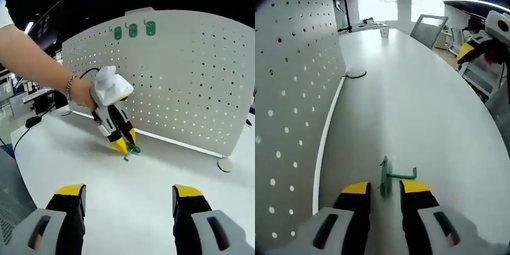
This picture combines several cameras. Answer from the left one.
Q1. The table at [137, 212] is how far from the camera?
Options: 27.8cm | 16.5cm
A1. 16.5cm

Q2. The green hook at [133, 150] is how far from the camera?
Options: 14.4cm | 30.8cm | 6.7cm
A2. 30.8cm

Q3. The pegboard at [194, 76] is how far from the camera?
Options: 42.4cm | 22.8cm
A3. 22.8cm

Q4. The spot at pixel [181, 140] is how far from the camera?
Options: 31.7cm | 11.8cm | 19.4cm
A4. 31.7cm

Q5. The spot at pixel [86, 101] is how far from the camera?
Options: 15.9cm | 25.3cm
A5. 25.3cm

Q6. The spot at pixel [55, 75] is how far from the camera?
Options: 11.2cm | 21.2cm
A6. 21.2cm

